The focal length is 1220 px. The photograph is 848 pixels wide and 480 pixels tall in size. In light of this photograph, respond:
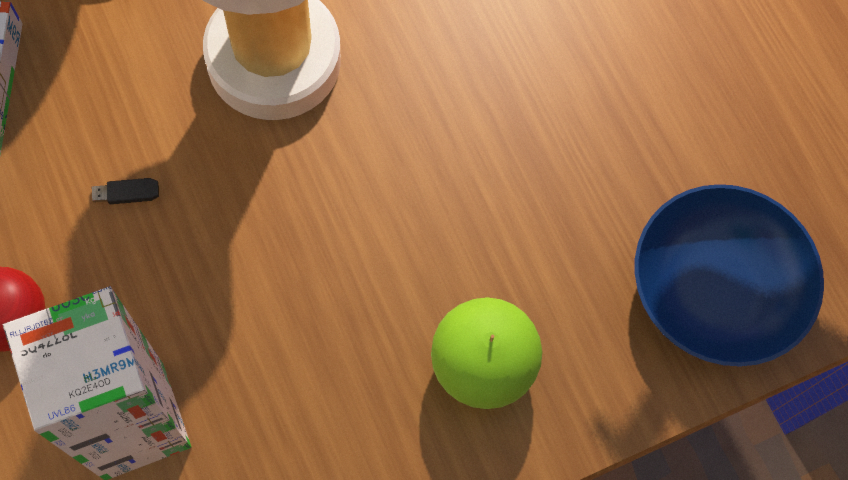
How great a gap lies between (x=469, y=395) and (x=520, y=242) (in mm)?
150

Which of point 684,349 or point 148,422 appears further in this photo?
point 684,349

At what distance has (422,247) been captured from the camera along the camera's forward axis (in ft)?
3.124

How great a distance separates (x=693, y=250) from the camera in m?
0.956

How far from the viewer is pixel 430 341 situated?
92.7 cm

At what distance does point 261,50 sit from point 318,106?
88 millimetres

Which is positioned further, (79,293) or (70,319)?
(79,293)

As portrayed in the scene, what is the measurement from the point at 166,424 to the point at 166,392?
5.0 centimetres

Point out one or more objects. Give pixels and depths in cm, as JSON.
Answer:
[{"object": "box", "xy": [96, 385], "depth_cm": 70.6}, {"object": "USB stick", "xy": [126, 191], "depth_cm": 94.9}]

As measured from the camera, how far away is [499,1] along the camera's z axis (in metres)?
1.028

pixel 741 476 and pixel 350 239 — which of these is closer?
pixel 350 239

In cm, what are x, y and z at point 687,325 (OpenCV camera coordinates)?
(20.2, 6.6, 93.4)

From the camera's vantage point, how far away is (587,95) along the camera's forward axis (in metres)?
1.002

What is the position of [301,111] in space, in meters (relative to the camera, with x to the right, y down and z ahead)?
(-0.098, -0.103, 0.977)

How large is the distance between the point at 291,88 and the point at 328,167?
0.226 ft

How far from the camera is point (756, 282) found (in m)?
0.950

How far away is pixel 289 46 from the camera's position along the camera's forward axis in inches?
36.33

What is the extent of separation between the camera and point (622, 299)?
0.945 m
